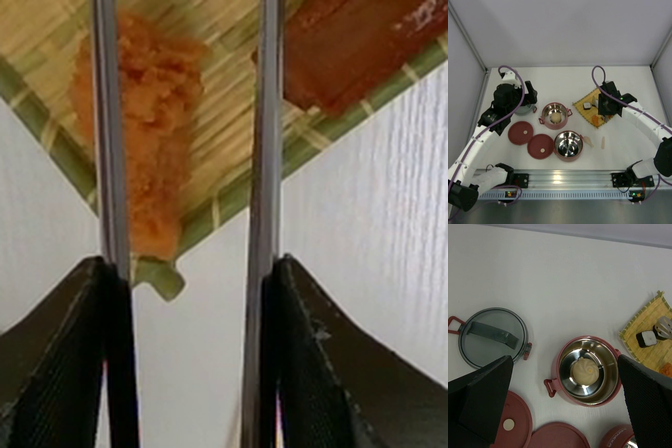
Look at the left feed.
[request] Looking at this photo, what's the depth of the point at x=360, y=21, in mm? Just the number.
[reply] 231
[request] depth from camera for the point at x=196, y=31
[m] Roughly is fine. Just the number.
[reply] 0.25
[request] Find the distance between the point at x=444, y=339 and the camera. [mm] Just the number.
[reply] 290
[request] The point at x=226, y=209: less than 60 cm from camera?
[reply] yes
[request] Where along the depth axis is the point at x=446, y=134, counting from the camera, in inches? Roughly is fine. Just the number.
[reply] 10
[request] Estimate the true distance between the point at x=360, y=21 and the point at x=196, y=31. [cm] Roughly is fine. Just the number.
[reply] 5
